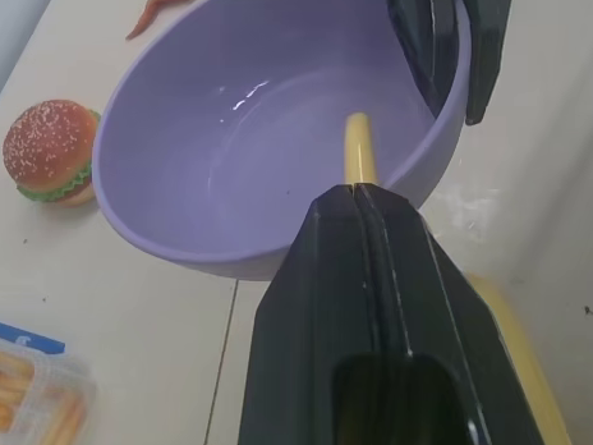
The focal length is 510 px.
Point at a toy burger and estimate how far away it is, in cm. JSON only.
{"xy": [50, 150], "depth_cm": 36.0}
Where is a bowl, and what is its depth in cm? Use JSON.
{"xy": [230, 155], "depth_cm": 19.9}
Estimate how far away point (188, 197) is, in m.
0.185
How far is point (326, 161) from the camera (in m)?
0.179
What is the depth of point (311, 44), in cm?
20.1
